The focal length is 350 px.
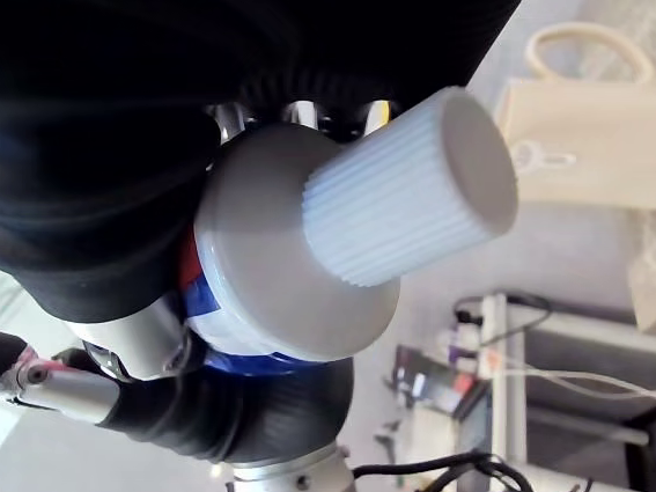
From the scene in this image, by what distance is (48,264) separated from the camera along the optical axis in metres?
0.059

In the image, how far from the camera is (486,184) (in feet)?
0.231

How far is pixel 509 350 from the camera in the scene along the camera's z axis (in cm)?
84.0

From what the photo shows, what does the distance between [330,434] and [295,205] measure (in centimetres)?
15.4

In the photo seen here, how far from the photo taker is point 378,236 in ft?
0.250

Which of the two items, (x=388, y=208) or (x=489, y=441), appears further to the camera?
(x=489, y=441)

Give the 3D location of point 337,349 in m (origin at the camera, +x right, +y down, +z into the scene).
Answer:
(0.002, 0.025, 0.086)

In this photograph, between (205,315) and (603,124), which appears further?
(603,124)

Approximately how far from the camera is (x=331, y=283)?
8.6cm

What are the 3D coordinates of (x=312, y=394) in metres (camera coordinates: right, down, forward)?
(-0.008, 0.076, 0.176)

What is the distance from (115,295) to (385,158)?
0.231 feet

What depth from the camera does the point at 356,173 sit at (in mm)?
76

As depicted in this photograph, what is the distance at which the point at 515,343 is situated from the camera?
84.9 centimetres

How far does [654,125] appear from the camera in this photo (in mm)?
215

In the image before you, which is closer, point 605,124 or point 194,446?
point 194,446

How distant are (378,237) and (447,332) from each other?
1098 millimetres

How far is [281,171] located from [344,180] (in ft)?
0.051
